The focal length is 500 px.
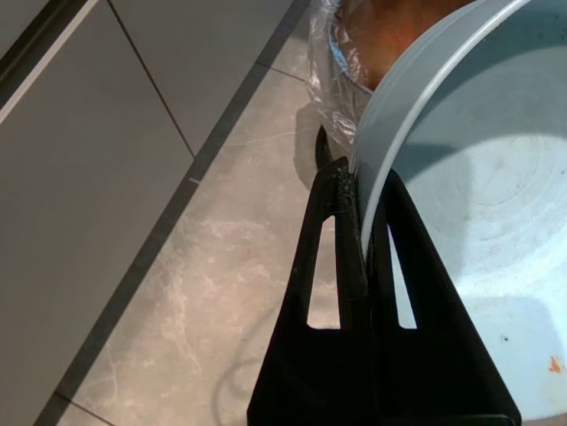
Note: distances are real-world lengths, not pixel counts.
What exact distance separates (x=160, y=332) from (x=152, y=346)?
0.069 ft

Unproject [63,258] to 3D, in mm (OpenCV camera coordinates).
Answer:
(-221, 46, 512)

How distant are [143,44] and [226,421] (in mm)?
484

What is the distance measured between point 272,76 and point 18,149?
1.778ft

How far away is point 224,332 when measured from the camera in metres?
0.721

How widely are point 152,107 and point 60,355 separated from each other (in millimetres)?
299

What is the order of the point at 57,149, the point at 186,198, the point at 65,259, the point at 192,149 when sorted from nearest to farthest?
the point at 57,149 < the point at 65,259 < the point at 192,149 < the point at 186,198

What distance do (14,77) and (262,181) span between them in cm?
45.5

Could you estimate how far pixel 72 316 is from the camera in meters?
0.568

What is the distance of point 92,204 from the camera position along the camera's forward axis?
0.519 meters

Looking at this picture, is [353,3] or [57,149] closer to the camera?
[57,149]

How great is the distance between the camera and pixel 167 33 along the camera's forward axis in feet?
1.695

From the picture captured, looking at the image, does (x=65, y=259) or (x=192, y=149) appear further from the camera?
(x=192, y=149)

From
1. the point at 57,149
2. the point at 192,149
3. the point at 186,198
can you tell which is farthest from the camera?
the point at 186,198

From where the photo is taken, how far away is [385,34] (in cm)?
63.8

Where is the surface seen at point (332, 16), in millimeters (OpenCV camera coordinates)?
(54, -216, 538)

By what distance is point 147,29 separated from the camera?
483mm

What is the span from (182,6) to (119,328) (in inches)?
17.78

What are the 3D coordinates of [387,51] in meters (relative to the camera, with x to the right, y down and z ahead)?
(0.139, -0.215, 0.649)

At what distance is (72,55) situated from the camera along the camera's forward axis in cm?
40.7

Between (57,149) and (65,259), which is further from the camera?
(65,259)

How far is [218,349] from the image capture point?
715 mm

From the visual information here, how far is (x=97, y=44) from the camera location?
16.88 inches
